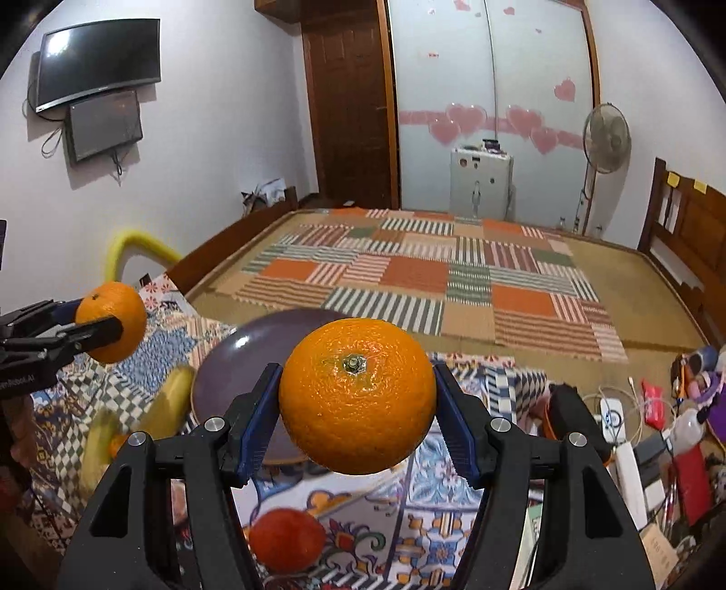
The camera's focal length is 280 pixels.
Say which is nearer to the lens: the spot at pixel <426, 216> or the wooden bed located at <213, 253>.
The wooden bed located at <213, 253> is nearer.

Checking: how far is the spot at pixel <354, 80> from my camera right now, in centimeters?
Around 202.6 centimeters.

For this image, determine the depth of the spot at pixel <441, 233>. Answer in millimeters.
The camera is 1028 millimeters from the spot at pixel <441, 233>.

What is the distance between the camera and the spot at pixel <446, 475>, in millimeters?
181 millimeters.

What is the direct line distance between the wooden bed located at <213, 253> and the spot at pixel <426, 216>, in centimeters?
Around 89.3 centimeters.

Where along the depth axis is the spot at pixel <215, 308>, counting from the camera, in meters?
It's 0.739 meters away.

